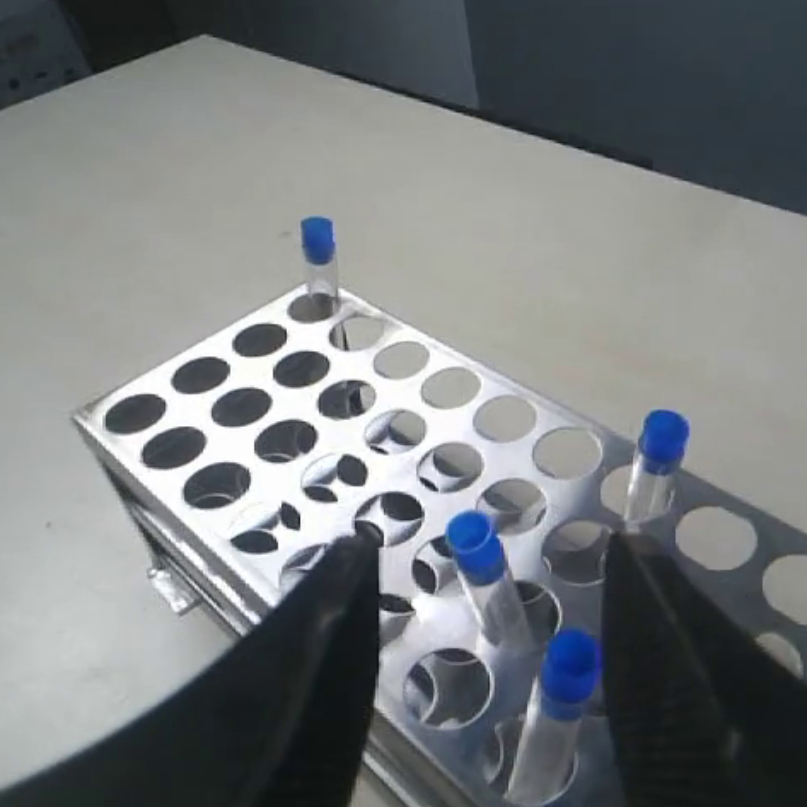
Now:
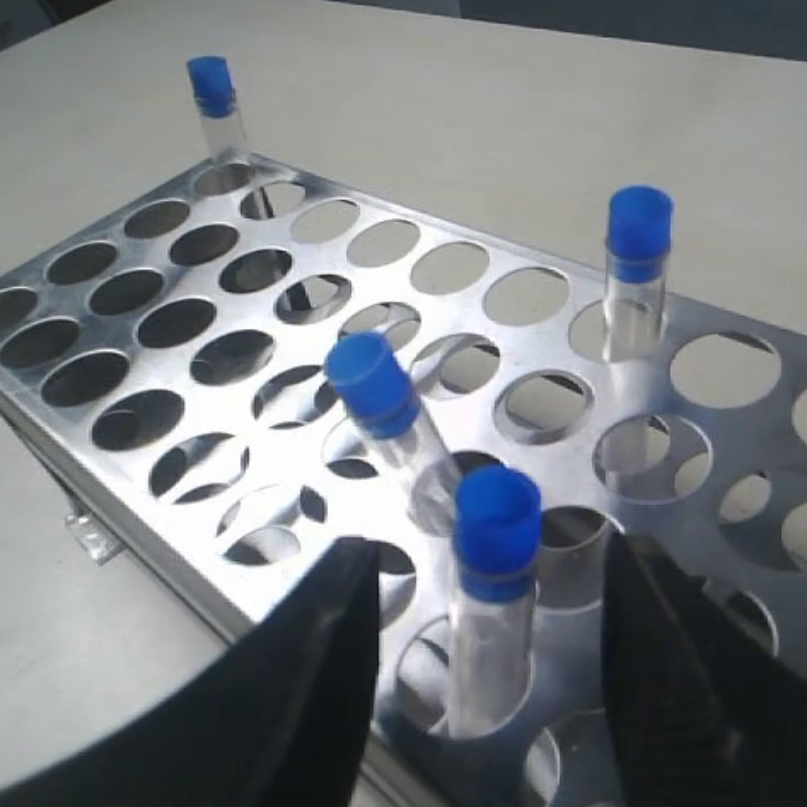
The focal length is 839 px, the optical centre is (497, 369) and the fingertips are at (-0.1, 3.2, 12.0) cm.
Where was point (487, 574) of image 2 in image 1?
[559, 701]
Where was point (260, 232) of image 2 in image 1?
[347, 363]
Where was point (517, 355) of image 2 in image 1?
[560, 505]
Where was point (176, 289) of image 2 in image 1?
[282, 408]
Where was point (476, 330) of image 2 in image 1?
[528, 477]
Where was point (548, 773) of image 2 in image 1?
out of view
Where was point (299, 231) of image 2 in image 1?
[380, 366]
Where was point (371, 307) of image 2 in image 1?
[443, 445]
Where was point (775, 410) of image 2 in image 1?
[751, 576]
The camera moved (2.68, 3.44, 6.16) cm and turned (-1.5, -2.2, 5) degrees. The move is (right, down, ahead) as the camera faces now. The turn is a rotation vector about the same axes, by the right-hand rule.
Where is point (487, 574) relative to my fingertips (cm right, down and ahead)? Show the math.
In image 1: (559, 701)
Lens distortion: small
Corrected for the turn = (559, 701) rotated by (1.5, 2.2, -5) degrees = (618, 669)
Shift in x = 618 - 487 = 131 px
Pixels from centre = 618 - 497 = 121 px
Depth = (focal length × move right - pixels from centre × move ahead) / shift = (839 × 2.68 - 121 × 6.16) / 131 = (2248.52 - 745.36) / 131 = 1503.16 / 131 = 11.5 cm
Right of the camera = (x - centre x) × depth / focal length = (487 - 497) × 11.5 / 839 = -0.1 cm
Down from the camera = (y - centre y) × depth / focal length = (574 - 369) × 11.5 / 839 = 2.8 cm
From the fingertips = (right, down, depth) - fingertips = (-0.1, 2.8, 11.5) - (-0.1, 3.2, 12.0) = (0.0, -0.4, -0.5) cm
Between the fingers? yes
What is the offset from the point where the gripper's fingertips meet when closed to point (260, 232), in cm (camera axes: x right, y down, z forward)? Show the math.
In image 1: (347, 363)
Lens distortion: small
Corrected for the turn = (347, 363) rotated by (1.5, 2.2, -5) degrees = (379, 353)
Shift in y = 353 - 232 = 121 px
Pixels from centre = 353 - 369 = -16 px
Depth = (focal length × move down - pixels from centre × move ahead) / shift = (839 × 3.44 - (-16) × 6.16) / 121 = (2886.16 - (-98.56)) / 121 = 2984.72 / 121 = 24.7 cm
Right of the camera = (x - centre x) × depth / focal length = (260 - 497) × 24.7 / 839 = -7.0 cm
Down from the camera = (y - centre y) × depth / focal length = (232 - 369) × 24.7 / 839 = -4.0 cm
From the fingertips = (right, down, depth) - fingertips = (-7.0, -4.0, 24.7) - (-0.1, 3.2, 12.0) = (-6.9, -7.2, 12.7) cm
Between the fingers? no
